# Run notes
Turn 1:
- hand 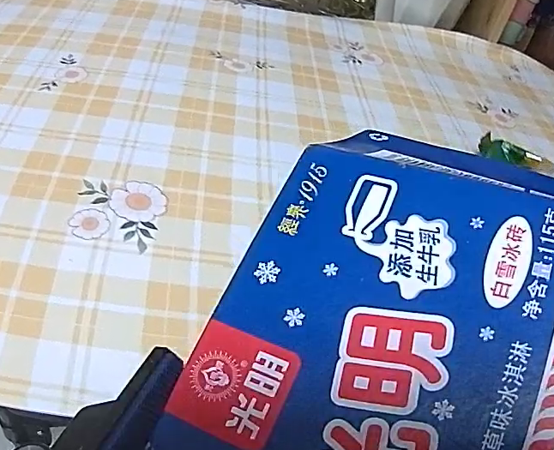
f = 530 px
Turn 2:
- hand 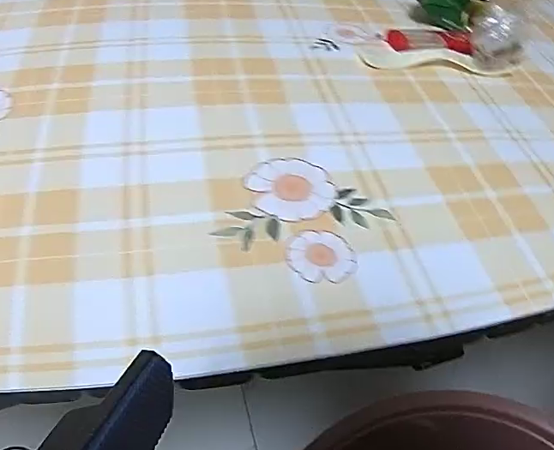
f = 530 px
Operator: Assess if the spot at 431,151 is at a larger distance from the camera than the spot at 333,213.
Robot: Yes.
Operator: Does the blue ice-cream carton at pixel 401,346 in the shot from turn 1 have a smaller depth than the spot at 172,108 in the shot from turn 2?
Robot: Yes.
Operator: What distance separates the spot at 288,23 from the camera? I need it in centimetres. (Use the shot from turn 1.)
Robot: 63 centimeters.
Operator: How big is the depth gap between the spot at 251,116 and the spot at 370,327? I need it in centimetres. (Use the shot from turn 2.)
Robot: 8 centimeters.
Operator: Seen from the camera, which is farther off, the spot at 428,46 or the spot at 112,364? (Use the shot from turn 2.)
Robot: The spot at 428,46.
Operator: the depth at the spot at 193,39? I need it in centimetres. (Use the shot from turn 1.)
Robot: 54 centimeters.
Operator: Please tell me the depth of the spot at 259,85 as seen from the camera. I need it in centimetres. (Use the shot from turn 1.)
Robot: 50 centimeters.
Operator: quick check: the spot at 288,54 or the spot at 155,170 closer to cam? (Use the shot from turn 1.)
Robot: The spot at 155,170.
